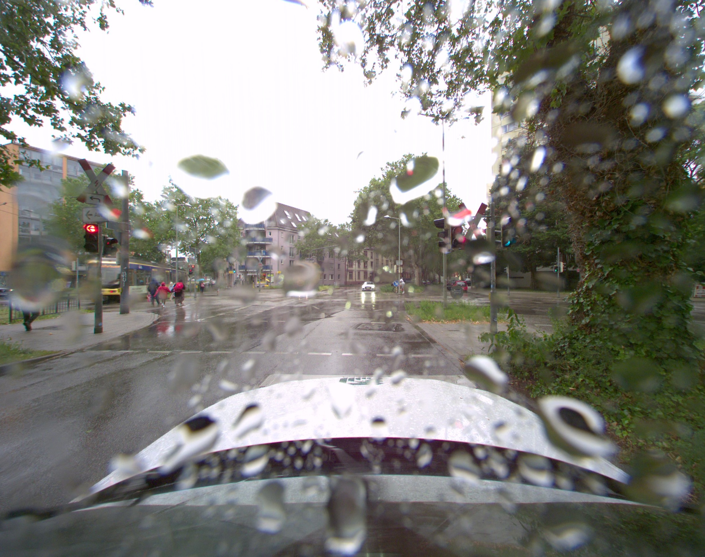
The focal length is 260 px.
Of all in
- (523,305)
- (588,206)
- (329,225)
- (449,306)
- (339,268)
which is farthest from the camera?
(339,268)

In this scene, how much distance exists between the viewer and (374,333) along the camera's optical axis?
1073 inches

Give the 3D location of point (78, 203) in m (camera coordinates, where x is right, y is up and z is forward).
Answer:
(-8.03, 2.09, 7.59)

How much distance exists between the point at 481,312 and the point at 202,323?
10235mm

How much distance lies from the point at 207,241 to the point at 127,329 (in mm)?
29571

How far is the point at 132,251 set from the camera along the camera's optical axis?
822cm

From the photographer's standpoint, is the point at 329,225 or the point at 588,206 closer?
the point at 588,206

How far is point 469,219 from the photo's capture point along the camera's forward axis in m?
7.04

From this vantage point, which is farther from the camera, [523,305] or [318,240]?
[318,240]

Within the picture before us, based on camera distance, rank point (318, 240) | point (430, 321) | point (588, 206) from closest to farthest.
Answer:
point (430, 321)
point (588, 206)
point (318, 240)

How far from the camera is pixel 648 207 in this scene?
74.0ft

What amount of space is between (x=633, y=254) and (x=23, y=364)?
39401 millimetres

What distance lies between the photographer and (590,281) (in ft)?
124

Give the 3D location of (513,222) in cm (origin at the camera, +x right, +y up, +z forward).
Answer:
(402, 139, 680)

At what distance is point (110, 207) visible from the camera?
7810 millimetres

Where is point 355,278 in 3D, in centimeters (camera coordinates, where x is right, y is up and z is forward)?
(-64, -52, 7719)

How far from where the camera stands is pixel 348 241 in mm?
63483

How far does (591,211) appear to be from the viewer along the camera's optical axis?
27.7m

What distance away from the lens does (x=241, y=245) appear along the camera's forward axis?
3808 cm

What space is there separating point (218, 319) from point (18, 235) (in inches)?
2288

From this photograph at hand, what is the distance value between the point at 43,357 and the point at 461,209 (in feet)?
31.7

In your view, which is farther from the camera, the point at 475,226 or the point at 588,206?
the point at 588,206

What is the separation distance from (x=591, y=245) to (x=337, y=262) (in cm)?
5332
